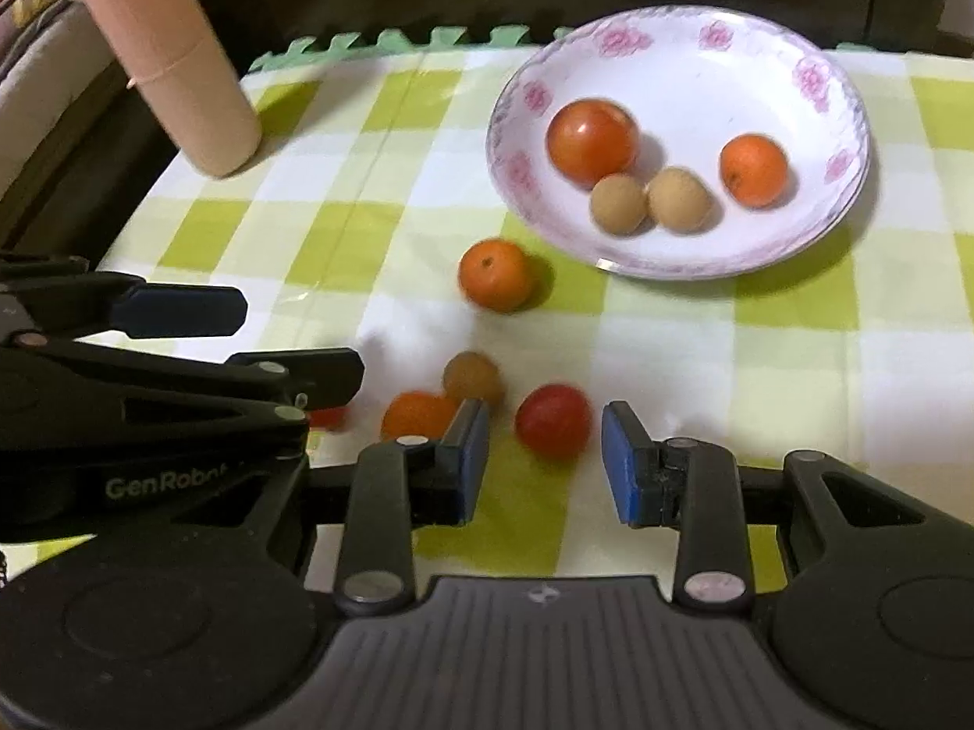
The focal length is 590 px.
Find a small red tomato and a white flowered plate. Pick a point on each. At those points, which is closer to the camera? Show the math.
Small red tomato: pixel (552, 419), depth: about 20.9 cm
White flowered plate: pixel (700, 77), depth: about 31.0 cm
Depths: 20.9 < 31.0
Closer to the camera: small red tomato
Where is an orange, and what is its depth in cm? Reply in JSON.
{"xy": [752, 161], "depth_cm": 23.8}
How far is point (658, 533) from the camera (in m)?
0.20
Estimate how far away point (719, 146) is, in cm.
28.3
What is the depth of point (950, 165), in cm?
25.3
